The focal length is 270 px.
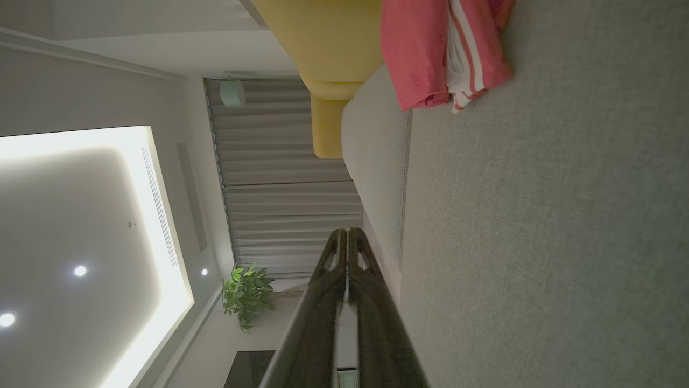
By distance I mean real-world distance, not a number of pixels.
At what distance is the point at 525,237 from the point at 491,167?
5.5 centimetres

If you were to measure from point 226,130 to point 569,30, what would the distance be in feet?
12.295

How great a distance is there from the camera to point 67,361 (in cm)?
153.5

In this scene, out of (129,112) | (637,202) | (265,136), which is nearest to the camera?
(637,202)

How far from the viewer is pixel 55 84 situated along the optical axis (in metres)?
1.671

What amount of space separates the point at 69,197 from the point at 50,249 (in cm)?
37.2

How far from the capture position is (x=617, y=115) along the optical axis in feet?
0.344

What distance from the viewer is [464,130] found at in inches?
8.61

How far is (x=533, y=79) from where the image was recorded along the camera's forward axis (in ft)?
0.477

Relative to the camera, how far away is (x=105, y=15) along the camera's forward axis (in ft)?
4.707

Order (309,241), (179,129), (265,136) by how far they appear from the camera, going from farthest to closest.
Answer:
(309,241) > (265,136) > (179,129)

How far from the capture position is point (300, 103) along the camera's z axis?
130.06 inches

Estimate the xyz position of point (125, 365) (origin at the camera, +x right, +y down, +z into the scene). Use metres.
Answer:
(-1.717, 1.161, 2.021)

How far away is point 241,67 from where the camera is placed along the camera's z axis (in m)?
2.496

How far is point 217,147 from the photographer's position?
3.423 meters

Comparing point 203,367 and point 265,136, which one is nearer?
point 203,367

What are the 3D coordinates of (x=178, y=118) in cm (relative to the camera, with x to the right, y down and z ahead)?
(-189.7, -111.9, 300.8)

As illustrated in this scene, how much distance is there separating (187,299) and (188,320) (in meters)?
0.342

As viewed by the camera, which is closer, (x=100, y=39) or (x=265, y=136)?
(x=100, y=39)

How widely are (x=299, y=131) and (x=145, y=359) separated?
2.835 meters

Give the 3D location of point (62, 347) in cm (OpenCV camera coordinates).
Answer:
(-169.0, 78.6, 151.2)

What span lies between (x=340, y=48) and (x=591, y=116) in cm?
76.9
